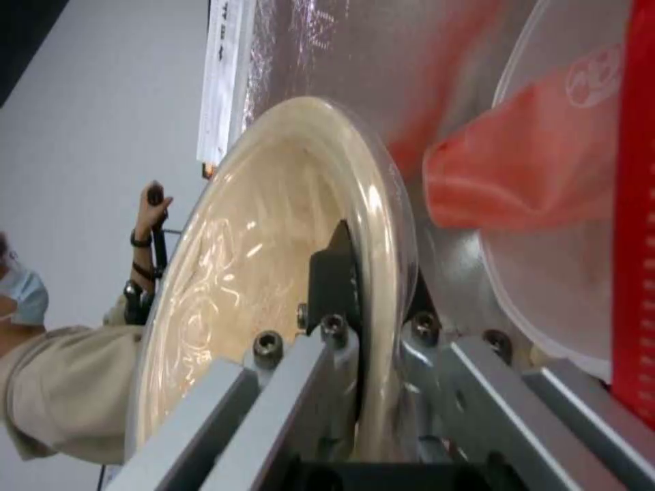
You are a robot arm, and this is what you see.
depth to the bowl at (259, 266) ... 7.0 inches
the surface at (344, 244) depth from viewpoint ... 4.9 inches
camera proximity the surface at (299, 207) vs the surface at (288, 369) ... The surface at (288, 369)
